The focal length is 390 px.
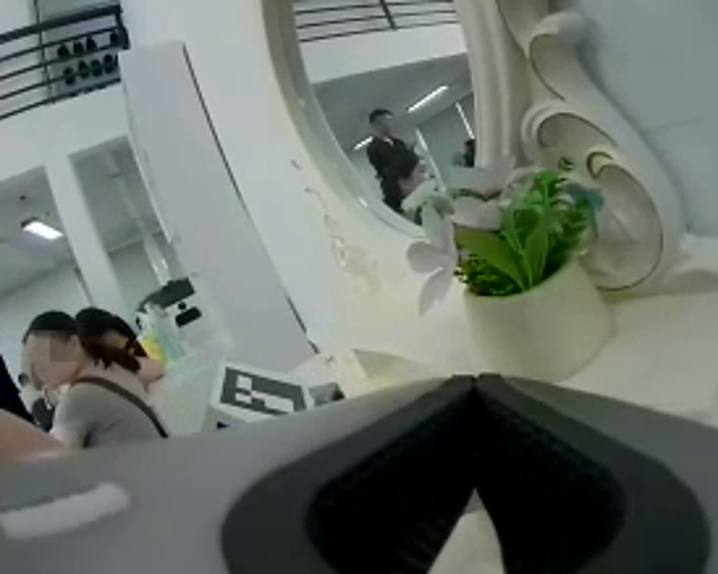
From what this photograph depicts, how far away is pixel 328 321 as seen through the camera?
49.53 inches

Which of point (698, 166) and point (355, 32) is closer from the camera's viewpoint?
point (698, 166)

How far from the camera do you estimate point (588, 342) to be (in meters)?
0.29

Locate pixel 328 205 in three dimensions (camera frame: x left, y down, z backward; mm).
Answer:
(59, -149, -748)

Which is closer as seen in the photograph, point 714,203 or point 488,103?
point 714,203

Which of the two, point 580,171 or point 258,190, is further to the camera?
point 258,190

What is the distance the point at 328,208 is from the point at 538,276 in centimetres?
53.0

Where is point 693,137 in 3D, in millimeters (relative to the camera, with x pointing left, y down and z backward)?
(-261, -108, -223)

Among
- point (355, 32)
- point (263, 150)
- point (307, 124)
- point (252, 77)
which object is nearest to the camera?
point (355, 32)

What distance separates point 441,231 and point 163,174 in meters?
1.39

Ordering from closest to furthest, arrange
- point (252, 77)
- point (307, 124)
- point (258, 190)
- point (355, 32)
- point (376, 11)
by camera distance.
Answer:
point (376, 11) → point (355, 32) → point (307, 124) → point (252, 77) → point (258, 190)

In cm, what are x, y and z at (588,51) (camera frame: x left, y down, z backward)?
(-19.0, -19.8, -25.7)

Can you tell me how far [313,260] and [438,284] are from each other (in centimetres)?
86.5

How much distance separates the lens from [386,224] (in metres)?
0.67

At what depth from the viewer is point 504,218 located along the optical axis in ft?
0.84

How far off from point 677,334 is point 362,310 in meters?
0.62

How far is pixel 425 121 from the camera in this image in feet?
1.58

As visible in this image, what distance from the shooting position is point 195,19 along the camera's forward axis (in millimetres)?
1150

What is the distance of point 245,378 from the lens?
266mm

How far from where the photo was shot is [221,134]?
139.3 centimetres

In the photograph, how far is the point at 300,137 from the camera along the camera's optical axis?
701mm

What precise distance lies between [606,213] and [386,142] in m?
0.38

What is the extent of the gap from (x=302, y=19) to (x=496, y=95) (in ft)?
1.60
